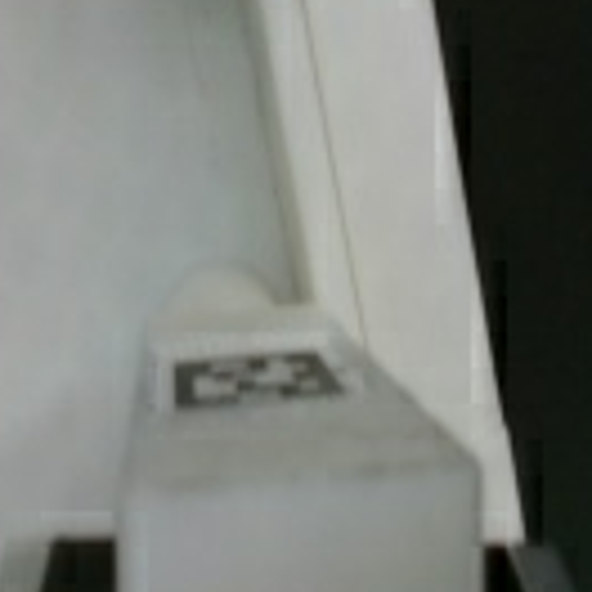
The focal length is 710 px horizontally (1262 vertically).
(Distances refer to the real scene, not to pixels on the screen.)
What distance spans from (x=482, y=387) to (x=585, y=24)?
2.22 inches

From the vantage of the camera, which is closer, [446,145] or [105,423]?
[446,145]

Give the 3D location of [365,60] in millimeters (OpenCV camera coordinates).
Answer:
(12, -22, 119)

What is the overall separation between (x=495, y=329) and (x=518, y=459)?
0.02 meters

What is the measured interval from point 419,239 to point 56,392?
0.244 ft

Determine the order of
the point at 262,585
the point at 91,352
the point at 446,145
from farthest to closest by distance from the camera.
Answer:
the point at 91,352
the point at 446,145
the point at 262,585

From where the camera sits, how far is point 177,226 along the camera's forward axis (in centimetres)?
14.3

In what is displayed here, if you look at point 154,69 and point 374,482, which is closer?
point 374,482

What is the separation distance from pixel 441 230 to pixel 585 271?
53 mm

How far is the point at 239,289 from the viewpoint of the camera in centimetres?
14.5

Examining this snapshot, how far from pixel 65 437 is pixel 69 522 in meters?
0.01

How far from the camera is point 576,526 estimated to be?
0.550 ft

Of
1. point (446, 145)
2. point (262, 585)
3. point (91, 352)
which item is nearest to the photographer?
point (262, 585)

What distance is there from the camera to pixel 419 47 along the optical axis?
12.0 centimetres

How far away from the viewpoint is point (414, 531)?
65 millimetres

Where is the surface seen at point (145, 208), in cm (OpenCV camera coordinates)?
(-3.0, -1.0, 14.1)

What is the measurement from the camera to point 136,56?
0.14 meters

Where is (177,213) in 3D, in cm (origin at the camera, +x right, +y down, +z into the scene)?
(-2.4, -0.9, 14.2)

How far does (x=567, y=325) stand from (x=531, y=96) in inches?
1.17

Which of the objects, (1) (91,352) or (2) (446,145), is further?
(1) (91,352)

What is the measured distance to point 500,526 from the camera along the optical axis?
0.13 metres

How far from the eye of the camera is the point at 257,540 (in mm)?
63

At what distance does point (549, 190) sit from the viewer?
15.8cm
